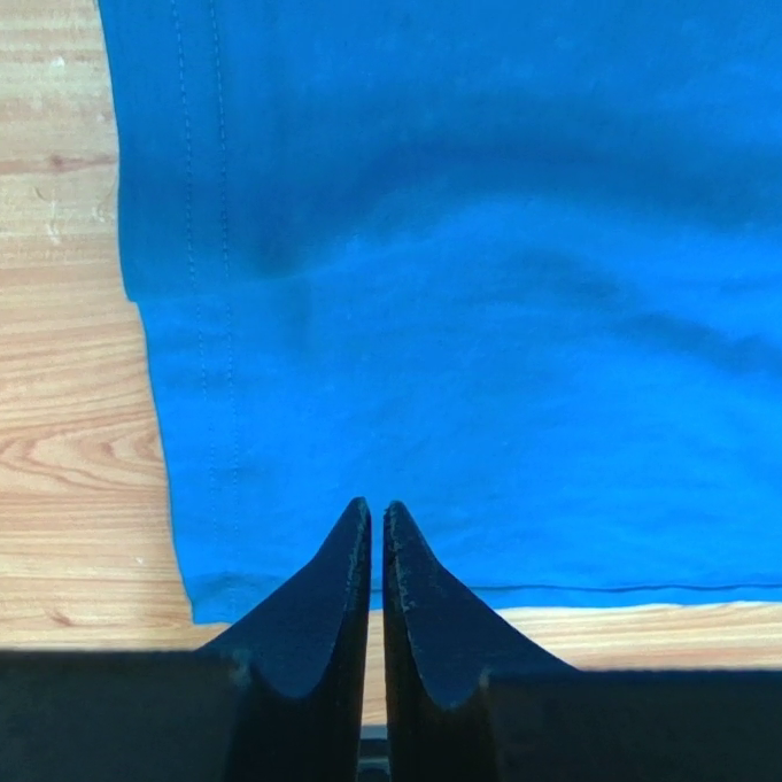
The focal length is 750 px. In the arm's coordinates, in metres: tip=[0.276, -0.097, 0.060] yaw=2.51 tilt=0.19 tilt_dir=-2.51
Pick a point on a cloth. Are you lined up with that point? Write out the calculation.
Cloth: pixel (617, 277)
Going straight down, the gripper lands at: (366, 361)
Error right in the image ≈ 0.059 m
Error up in the image ≈ 0.024 m
Image right, in the arm's axes = (cos(yaw), sin(yaw)) = (cos(2.51), sin(2.51)) = (-0.807, 0.590)
Image up, in the arm's axes = (-sin(yaw), cos(yaw)) = (-0.590, -0.807)
Move = error right × image right + error up × image up = 0.059 × (-0.807, 0.590) + 0.024 × (-0.590, -0.807) = (-0.062, 0.015) m
Target = tip + move = (0.276, -0.097) + (-0.062, 0.015) = (0.214, -0.082) m
Distance to move = √((-0.062)² + 0.015²) = 0.064 m
Lined up (within 0.02 m)? 0.064 ≥ 0.02, so no
